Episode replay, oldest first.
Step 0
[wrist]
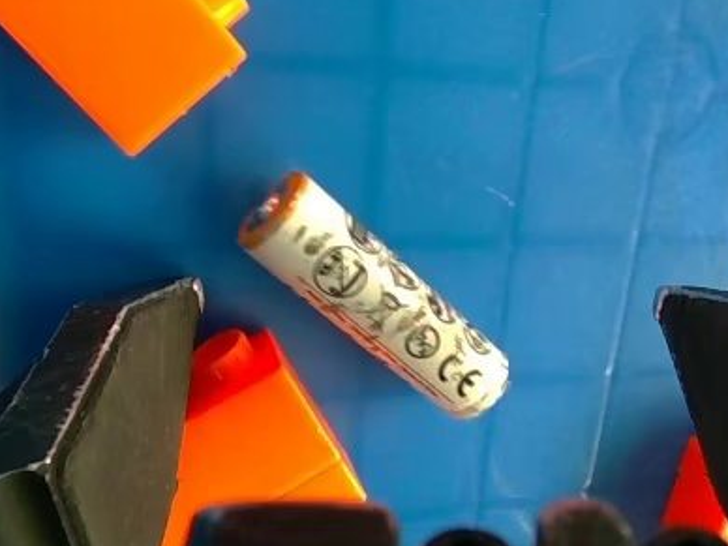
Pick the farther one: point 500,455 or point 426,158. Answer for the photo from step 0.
point 500,455
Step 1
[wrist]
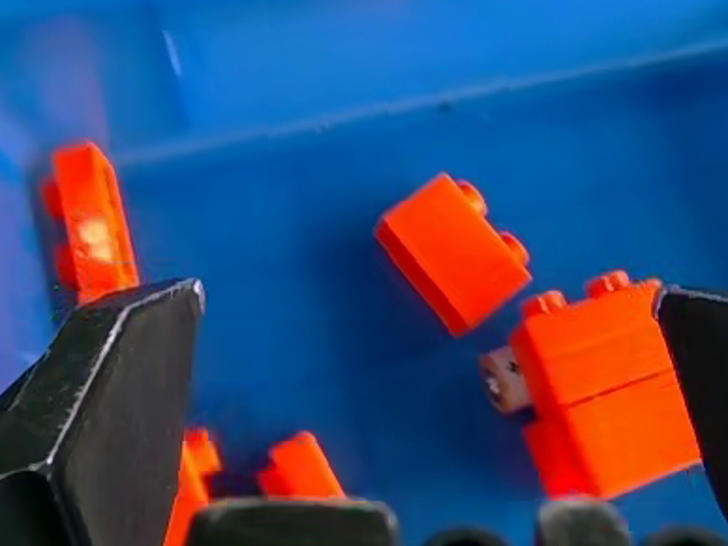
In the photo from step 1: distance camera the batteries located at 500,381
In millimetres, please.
159
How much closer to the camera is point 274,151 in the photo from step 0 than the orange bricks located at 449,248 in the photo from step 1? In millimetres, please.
44
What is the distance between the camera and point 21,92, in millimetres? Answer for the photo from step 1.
135
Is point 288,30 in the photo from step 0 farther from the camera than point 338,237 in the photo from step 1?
no
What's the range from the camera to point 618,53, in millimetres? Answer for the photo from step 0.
124
